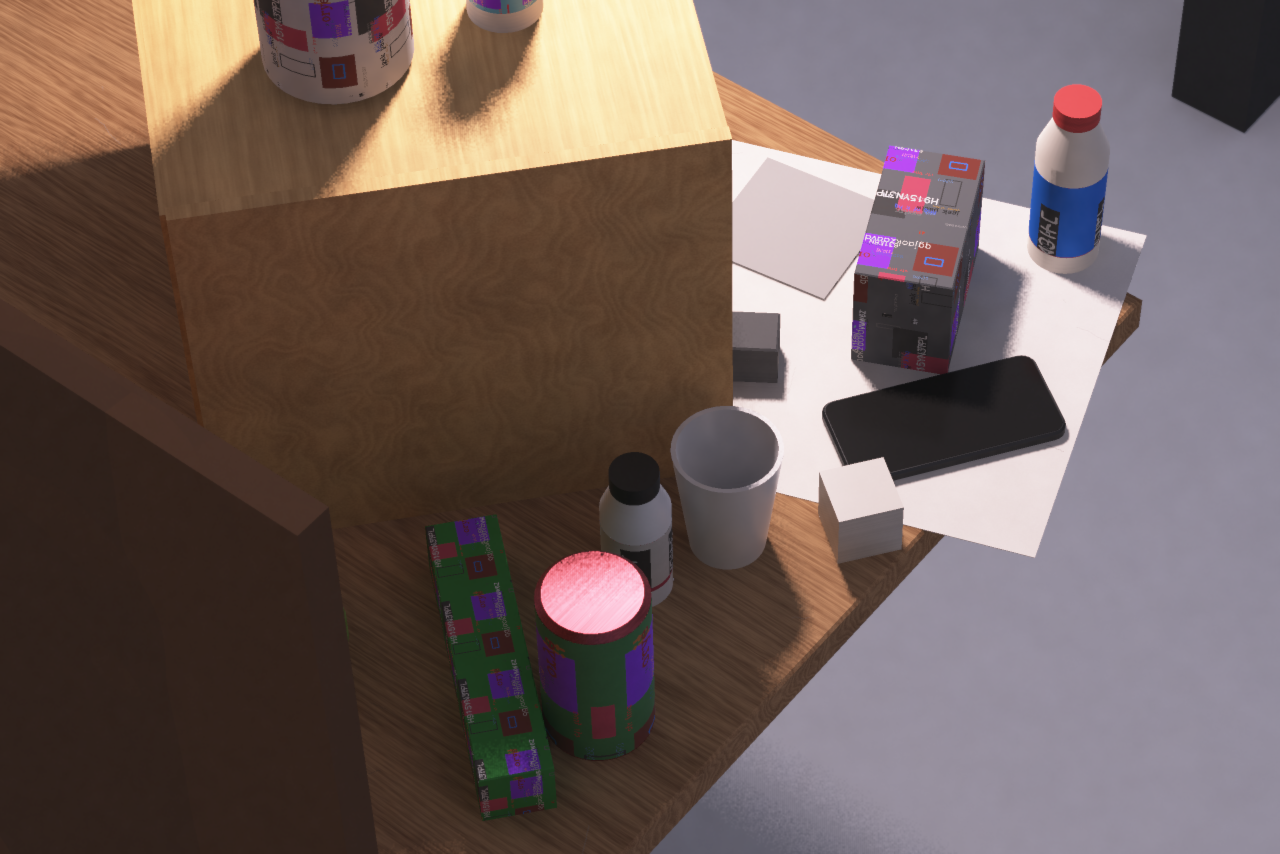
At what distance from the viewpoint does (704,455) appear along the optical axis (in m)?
2.11

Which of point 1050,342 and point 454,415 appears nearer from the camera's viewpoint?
point 454,415

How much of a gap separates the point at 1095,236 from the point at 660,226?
385 millimetres

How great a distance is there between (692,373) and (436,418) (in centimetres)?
15.6

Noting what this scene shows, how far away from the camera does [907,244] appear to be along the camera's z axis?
2.18 m

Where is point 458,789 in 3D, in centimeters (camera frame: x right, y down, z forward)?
(-10.5, 21.0, 202.4)

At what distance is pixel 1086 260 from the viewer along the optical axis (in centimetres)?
226.9

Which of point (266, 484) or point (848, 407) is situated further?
point (848, 407)

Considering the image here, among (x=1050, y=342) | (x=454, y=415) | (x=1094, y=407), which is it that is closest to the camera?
(x=454, y=415)

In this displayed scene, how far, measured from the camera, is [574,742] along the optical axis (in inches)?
79.54

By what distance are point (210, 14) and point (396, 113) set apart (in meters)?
0.14

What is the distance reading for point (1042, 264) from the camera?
227.4 centimetres

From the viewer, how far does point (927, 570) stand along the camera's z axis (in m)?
3.26

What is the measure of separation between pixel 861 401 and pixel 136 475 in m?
0.73

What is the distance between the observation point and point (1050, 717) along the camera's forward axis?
314.7 cm

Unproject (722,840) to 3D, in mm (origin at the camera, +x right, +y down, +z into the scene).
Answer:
(72, 363, 3070)

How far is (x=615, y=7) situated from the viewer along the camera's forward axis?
6.643ft

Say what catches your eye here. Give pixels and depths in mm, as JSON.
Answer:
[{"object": "phone", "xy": [947, 418], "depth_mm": 2185}]
